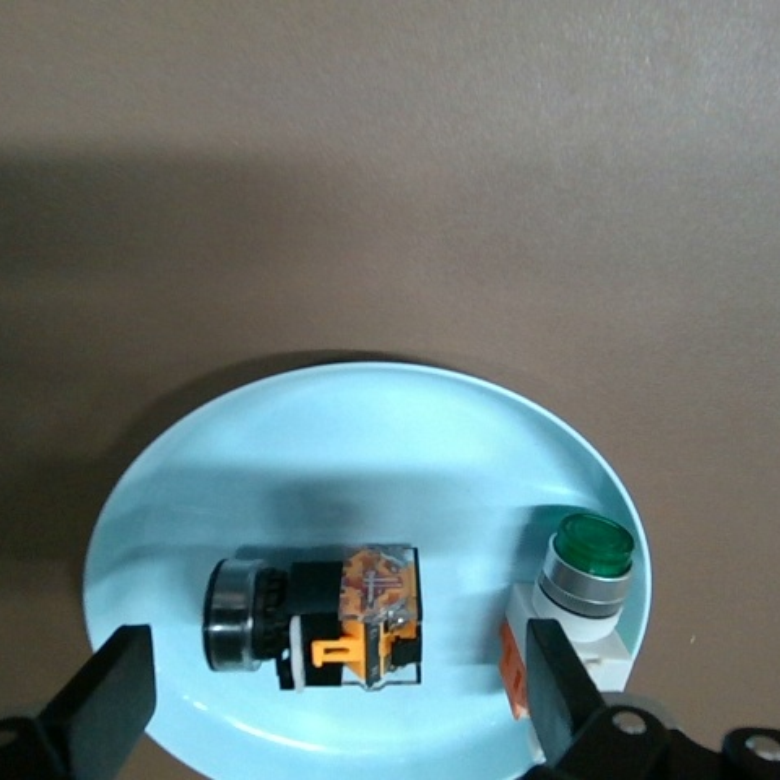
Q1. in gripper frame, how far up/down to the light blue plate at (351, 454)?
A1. up 4.1 centimetres

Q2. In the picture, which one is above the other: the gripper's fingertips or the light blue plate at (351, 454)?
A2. the light blue plate at (351, 454)

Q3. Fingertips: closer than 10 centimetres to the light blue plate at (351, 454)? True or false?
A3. true

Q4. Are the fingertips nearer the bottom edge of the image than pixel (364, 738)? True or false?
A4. false

